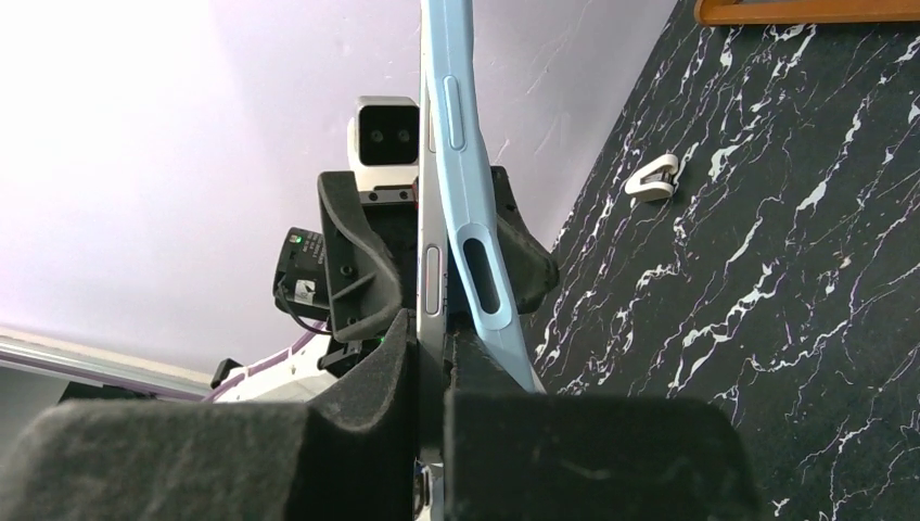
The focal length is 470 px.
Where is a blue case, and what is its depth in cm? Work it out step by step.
Position in the image: (464, 174)
Edge pixels: (441, 203), (493, 193)
Apparent span = √((493 - 441)² + (203 - 193)²) = 53 px
True span ≈ 1.3 cm
Distance = focal length · true span / apparent span = 470 · 1.3 / 53 = 11.5 cm
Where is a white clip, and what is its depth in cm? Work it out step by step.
Position in the image: (650, 183)
Edge pixels: (645, 165), (665, 198)
Apparent span = √((665 - 645)² + (198 - 165)²) = 39 px
True span ≈ 4.8 cm
Distance = focal length · true span / apparent span = 470 · 4.8 / 39 = 57.8 cm
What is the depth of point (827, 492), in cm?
31.0
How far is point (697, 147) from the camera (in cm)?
53.8
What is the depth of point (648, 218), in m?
0.578
